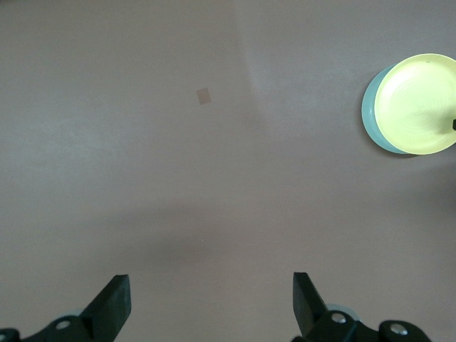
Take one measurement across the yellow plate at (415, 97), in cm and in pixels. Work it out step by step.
Physical size ≈ 17.9 cm
Edges: (415, 55), (415, 153)
Size in the image = 153 - 55 = 98 px
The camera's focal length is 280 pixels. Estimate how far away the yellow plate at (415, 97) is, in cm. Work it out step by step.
Depth = focal length · physical size / size in the image = 280 · 17.9 / 98 = 51.1 cm
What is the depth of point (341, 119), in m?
0.555
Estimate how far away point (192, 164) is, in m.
0.581
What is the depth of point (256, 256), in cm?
59.4
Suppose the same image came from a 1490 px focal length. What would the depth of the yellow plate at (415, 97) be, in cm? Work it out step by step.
Depth = focal length · physical size / size in the image = 1490 · 17.9 / 98 = 272.2 cm
